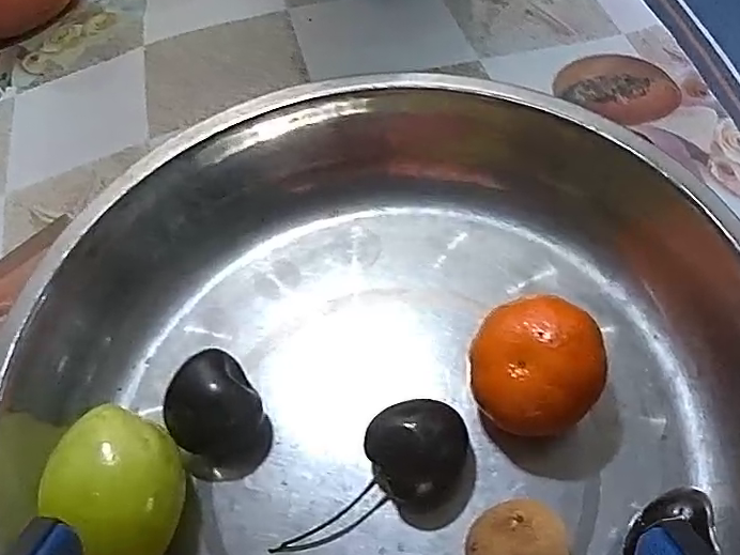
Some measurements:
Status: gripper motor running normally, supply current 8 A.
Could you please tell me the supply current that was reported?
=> 8 A
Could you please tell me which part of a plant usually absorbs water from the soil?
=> The roots
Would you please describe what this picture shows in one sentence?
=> Several pieces of fruit, including dark cherries and a citrus fruit, sit in a shiny metal bowl on a patterned tablecloth, with blue-tipped gripper fingers at the lower edge.
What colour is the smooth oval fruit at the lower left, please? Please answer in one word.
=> Green
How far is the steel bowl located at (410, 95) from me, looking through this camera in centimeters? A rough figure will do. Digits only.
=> 19
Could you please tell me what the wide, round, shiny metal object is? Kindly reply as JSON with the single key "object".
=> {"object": "metal bowl"}
